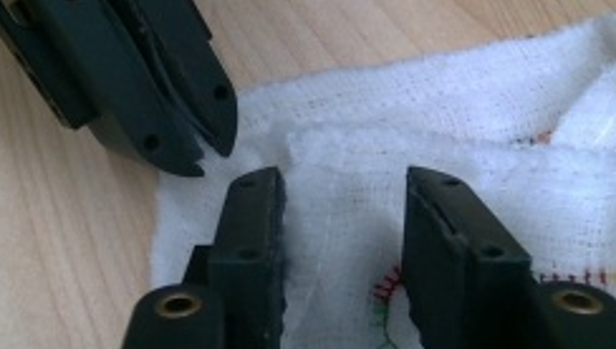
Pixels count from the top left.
- the point at (x=485, y=142) distance from lens (centimeters): 11.4
- real distance the point at (x=485, y=142) to the point at (x=496, y=61) (centimeters): 3.7
- the point at (x=496, y=61) camera range (centimeters): 14.1
- the point at (x=379, y=155) depth from viewpoint (centimeters): 10.5
- nearer to lens (the point at (x=526, y=67) / the point at (x=559, y=198)): point at (x=559, y=198)
- Distance (the point at (x=559, y=198), the point at (x=130, y=256)) (centimeters): 8.3
- distance the point at (x=23, y=190) to the point at (x=526, y=67) (centimeters): 12.2
- the point at (x=23, y=190) depth estimate (centimeters): 11.1
